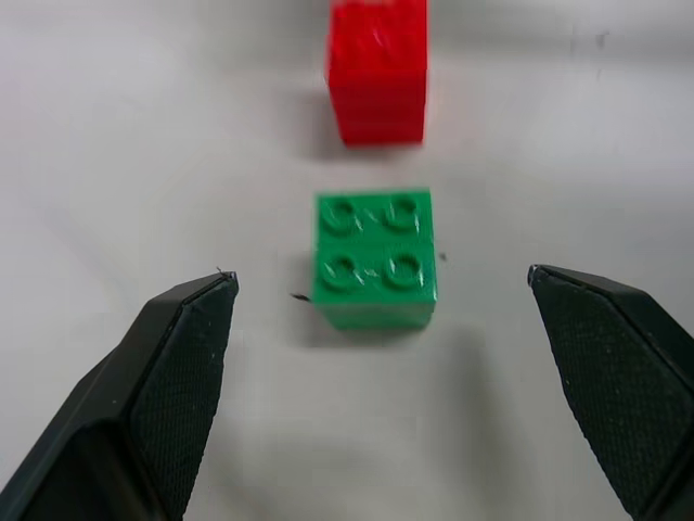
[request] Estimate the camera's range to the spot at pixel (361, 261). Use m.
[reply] Maybe 0.11 m.
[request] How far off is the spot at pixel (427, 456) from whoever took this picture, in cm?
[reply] It's roughly 12 cm from the lens.
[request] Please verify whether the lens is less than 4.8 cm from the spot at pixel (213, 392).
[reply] no
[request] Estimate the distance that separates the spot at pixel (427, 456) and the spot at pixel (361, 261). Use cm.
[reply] Best guess: 6 cm.
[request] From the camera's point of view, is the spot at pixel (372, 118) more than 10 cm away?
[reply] yes
